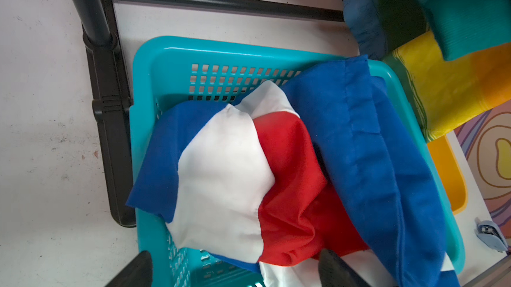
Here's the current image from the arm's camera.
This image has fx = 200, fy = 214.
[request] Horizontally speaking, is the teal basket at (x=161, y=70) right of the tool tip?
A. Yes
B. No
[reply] B
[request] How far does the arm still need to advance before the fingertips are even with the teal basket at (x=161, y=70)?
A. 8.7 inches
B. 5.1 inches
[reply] B
